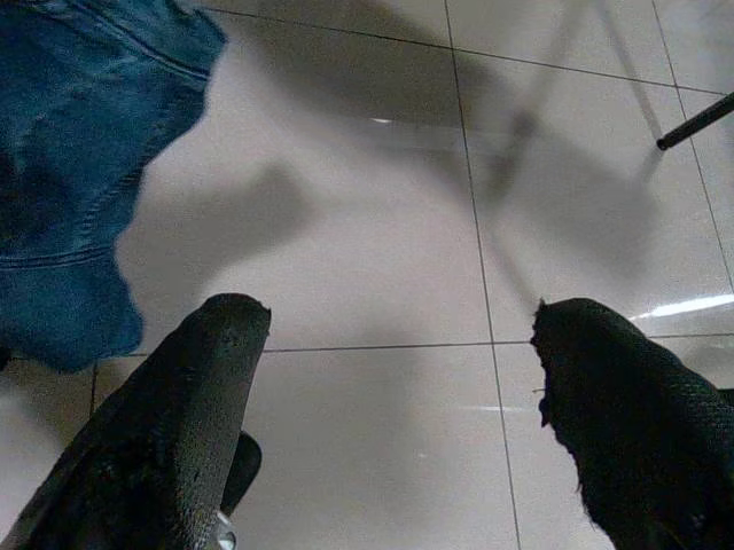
Operator: Of pixel (387, 480) and pixel (720, 104), which is a longer way from the camera?
Robot: pixel (720, 104)
Operator: Give the range difference of pixel (584, 217) relative to pixel (450, 409). [cm] Roughly is fine.
Robot: 19cm
Operator: does pixel (660, 95) exceed 70cm in distance from the camera
Robot: yes
Operator: Going by depth from the camera, is pixel (517, 86) the nearer one relative to pixel (404, 205)?
Robot: no
